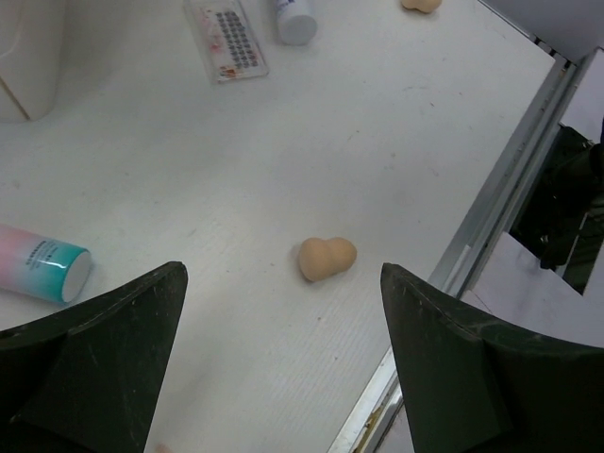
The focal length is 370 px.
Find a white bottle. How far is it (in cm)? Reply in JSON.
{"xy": [296, 23], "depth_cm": 40.9}
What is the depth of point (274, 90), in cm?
41.1
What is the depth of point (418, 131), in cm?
43.9
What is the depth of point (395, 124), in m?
0.43
